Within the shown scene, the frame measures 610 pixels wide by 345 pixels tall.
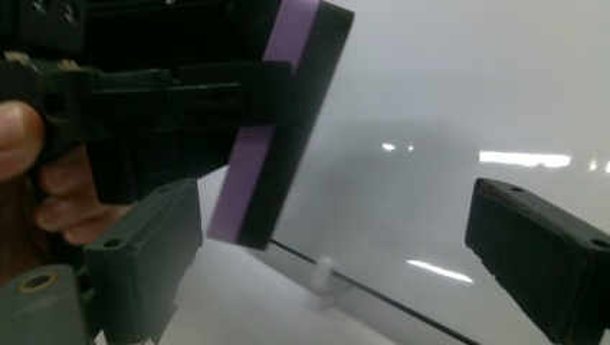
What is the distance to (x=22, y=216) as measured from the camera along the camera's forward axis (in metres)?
0.130

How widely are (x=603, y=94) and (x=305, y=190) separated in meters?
0.176

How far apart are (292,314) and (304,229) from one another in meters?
0.060

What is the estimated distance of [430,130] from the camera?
18.9 cm

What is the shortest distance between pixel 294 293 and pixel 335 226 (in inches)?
2.53

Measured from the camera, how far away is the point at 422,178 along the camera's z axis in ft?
0.606

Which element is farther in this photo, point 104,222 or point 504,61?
point 504,61

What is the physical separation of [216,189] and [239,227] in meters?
0.316

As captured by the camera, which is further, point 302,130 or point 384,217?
point 384,217

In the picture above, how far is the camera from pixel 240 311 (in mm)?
231

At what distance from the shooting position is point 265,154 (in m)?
0.126

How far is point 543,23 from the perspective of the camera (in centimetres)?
16.3

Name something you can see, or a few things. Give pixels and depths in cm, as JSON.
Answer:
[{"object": "small white nub", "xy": [324, 272], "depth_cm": 20.9}, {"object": "eraser", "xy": [288, 122], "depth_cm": 11.6}]

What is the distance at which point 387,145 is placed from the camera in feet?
0.675

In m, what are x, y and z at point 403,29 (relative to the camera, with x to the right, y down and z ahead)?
(0.071, -0.102, 0.222)

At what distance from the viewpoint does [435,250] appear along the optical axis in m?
0.169

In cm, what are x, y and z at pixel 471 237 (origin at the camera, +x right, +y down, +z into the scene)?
(5.0, 2.0, 9.4)

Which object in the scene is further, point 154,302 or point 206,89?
point 206,89
